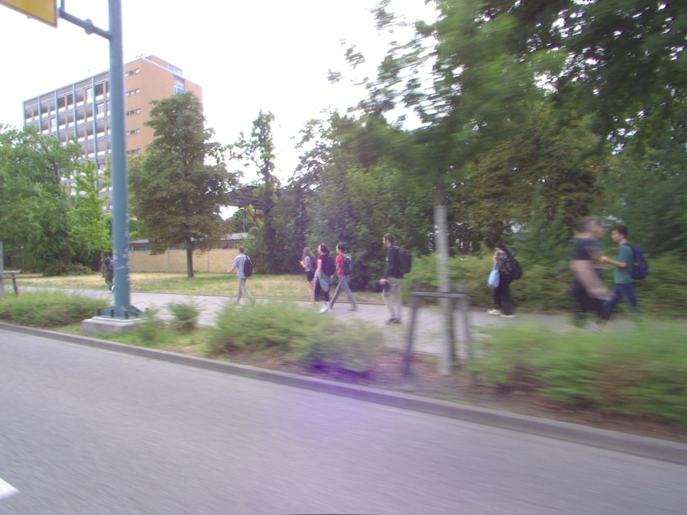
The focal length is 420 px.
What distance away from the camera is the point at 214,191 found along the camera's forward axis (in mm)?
26668

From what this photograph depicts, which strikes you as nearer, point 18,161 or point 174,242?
point 174,242

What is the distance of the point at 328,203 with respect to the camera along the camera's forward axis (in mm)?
17346

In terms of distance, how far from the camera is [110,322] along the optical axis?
8.69 m

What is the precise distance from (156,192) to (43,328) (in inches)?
649

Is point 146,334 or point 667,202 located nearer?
point 146,334

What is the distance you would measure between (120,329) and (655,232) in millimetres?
11252

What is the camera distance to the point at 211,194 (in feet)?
85.8

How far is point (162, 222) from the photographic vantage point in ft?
80.5

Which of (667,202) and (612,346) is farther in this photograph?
(667,202)

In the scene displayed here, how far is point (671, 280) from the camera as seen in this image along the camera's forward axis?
851 cm

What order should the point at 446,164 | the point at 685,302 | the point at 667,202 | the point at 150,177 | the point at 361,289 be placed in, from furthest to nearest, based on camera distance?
the point at 150,177 > the point at 361,289 > the point at 667,202 > the point at 685,302 > the point at 446,164

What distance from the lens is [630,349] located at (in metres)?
4.04

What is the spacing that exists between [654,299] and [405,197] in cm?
1194

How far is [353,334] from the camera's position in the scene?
6.29 meters

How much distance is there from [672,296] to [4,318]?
1595cm

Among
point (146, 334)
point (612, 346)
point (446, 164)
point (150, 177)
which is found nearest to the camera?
point (612, 346)

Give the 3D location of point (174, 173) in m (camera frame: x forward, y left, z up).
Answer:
(23.70, 9.61, 4.61)

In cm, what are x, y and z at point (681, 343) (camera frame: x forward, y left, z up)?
(380, -297, -73)

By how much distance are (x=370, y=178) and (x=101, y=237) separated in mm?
21279

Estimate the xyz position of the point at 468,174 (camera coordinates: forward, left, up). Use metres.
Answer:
(4.91, -1.43, 0.92)

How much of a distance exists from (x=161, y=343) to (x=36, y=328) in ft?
13.3

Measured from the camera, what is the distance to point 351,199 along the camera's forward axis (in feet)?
52.6
